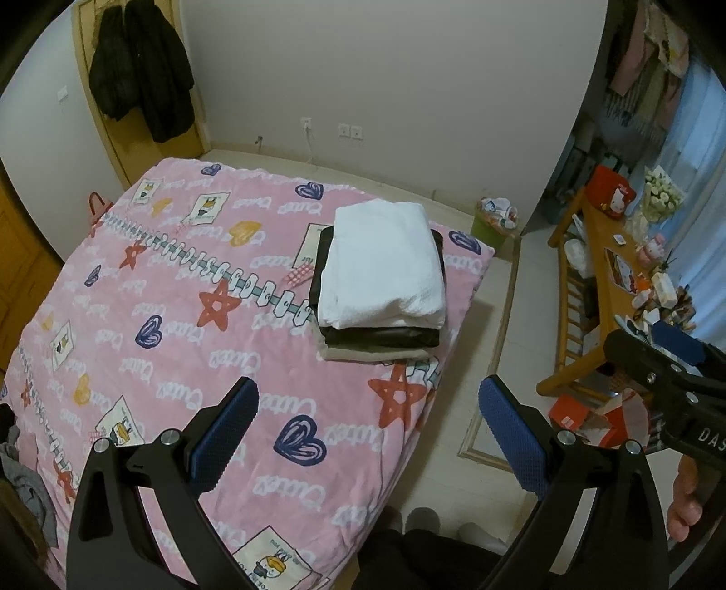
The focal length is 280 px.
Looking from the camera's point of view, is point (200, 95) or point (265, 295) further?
point (200, 95)

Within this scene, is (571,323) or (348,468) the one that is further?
(571,323)

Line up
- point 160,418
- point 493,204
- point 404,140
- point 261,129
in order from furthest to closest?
point 261,129
point 404,140
point 493,204
point 160,418

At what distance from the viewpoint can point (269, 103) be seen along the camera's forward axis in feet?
5.466

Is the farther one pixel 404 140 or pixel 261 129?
pixel 261 129

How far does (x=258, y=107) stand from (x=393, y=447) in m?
2.388

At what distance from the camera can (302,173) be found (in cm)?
197.0

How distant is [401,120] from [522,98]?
0.766m

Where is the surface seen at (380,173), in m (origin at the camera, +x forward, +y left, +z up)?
(1.865, -0.111, 0.925)

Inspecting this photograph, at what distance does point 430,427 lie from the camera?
3.280 ft

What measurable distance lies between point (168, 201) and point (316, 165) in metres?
1.382

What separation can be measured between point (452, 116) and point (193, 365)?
1693mm

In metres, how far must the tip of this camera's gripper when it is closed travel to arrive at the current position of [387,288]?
0.416

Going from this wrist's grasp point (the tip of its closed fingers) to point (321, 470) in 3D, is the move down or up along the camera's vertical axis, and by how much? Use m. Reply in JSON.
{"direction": "down", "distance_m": 0.307}

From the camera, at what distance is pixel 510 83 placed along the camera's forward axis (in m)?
0.973

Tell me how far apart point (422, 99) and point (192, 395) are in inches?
68.76

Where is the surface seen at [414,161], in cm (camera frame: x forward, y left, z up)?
(167.0, -32.8, 92.6)

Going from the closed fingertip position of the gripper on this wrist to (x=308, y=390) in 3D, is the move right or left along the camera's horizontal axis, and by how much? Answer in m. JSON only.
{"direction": "left", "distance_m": 0.123}

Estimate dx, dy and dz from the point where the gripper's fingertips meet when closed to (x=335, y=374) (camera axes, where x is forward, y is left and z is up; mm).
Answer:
(472, 67, -126)

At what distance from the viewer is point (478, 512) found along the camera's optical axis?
2.609ft

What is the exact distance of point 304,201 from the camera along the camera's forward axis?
889 millimetres

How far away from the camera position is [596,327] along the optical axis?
36.89 inches

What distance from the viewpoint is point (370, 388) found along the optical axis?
0.597 m

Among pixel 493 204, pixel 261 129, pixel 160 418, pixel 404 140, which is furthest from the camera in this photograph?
pixel 261 129

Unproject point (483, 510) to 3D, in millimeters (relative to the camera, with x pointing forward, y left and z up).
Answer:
(797, -462, -824)

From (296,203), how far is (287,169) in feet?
4.562

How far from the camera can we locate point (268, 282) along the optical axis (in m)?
0.706
